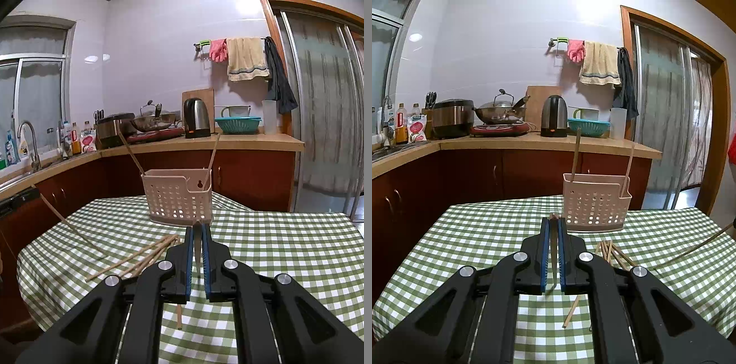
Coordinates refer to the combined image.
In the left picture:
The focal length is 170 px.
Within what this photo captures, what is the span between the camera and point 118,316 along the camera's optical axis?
0.048 m

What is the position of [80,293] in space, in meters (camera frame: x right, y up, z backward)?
(-0.216, -0.223, -0.251)

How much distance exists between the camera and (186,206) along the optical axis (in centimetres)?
44.1

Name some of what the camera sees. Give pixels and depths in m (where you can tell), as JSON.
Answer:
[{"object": "sliding glass door", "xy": [336, 126]}, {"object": "chopstick", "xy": [197, 260]}, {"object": "holder", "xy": [178, 196], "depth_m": 0.436}]

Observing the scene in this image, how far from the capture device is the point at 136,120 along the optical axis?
1.062 meters

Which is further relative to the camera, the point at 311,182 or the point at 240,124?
the point at 311,182

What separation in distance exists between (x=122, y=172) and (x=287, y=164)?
900 millimetres

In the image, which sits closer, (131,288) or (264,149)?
(131,288)

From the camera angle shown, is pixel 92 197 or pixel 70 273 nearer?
pixel 70 273

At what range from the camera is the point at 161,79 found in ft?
4.248

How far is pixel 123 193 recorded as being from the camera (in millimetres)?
1080

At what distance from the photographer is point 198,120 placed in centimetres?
89.7

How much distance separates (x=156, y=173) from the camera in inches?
20.02

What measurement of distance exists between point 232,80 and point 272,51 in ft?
1.255

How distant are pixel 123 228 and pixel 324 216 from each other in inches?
24.33

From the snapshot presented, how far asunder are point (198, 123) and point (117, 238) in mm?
716

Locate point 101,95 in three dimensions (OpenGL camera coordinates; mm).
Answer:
(-911, 950, -1583)

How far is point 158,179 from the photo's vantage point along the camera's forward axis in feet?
1.448
